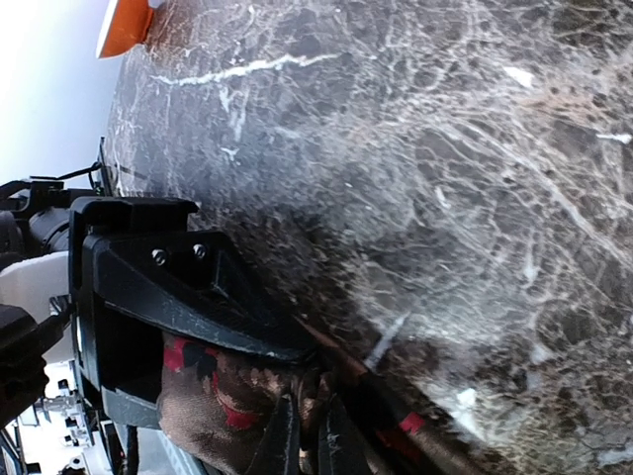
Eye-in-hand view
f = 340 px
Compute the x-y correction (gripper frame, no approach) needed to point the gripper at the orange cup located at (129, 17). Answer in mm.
Shift 220 millimetres to the left and 196 millimetres up.
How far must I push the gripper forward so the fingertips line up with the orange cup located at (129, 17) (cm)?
33.7 centimetres along the approach axis.
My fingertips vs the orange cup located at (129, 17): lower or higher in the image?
In the image, the fingertips appear lower than the orange cup located at (129, 17).
